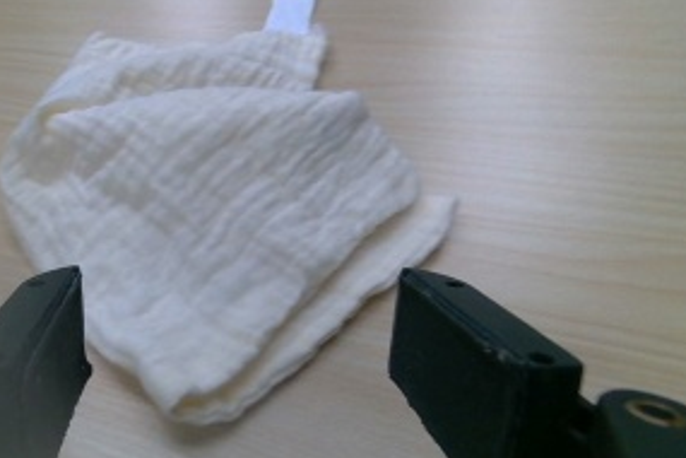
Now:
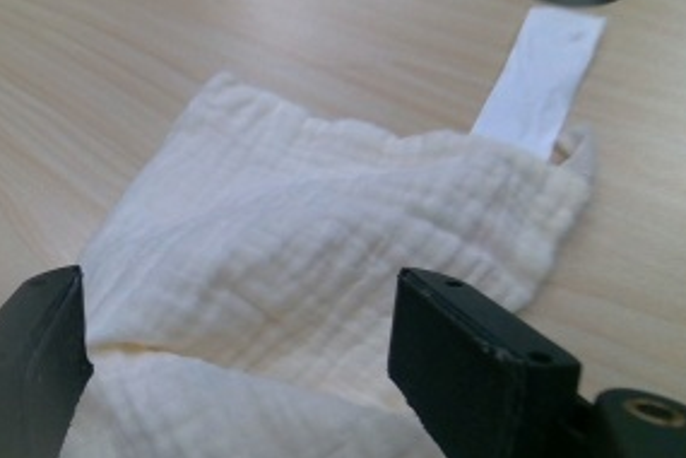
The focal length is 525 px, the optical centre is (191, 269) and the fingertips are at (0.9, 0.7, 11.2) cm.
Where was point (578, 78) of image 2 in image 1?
[311, 11]
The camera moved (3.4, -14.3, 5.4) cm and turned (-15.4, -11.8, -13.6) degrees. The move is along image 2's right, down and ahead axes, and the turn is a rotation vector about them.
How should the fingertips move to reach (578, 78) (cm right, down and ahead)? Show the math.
Match in image 1: (311, 11)
Lens distortion: small
Without the rotation = (311, 11) rotated by (15.4, 11.8, 13.6) degrees = (568, -169)
Shift in y = -169 − 78 = -247 px
Pixels from centre = -169 − 269 = -438 px
Depth = (focal length × move down − pixels from centre × move ahead) / shift = (525 × (-14.3) − (-438) × 5.4) / (-247) = (-7507.5 − (-2365.2)) / (-247) = -5142.3 / (-247) = 20.8 cm
Right of the camera ≈ 15.5 cm
Down from the camera ≈ -7.7 cm
From the fingertips = (right, down, depth) − fingertips = (15.5, -7.7, 20.8) − (0.9, 0.7, 11.2) = (14.6, -8.4, 9.6) cm
If I closed now, would that point be between the fingertips? no
